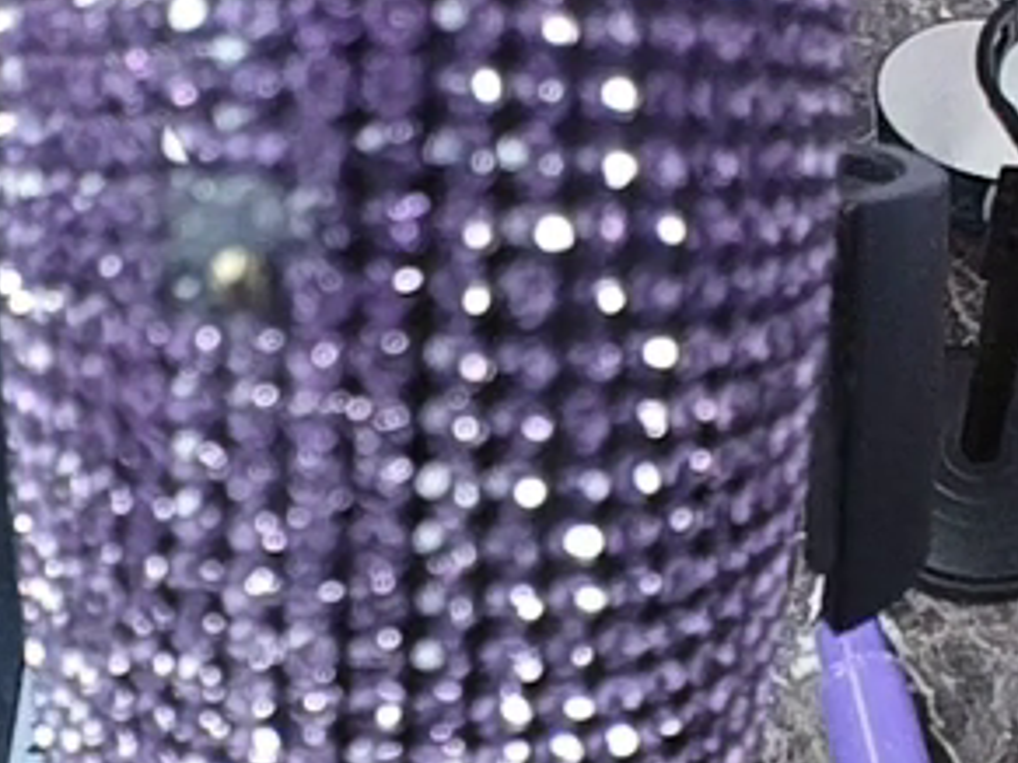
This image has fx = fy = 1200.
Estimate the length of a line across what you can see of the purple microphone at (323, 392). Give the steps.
Actual size ≈ 3.7 cm
Endpoints: (8, 392), (816, 392)
Apparent size = 816 - 8 = 808 px
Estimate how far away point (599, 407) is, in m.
0.047
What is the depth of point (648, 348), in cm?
4.7
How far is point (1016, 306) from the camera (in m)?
0.342
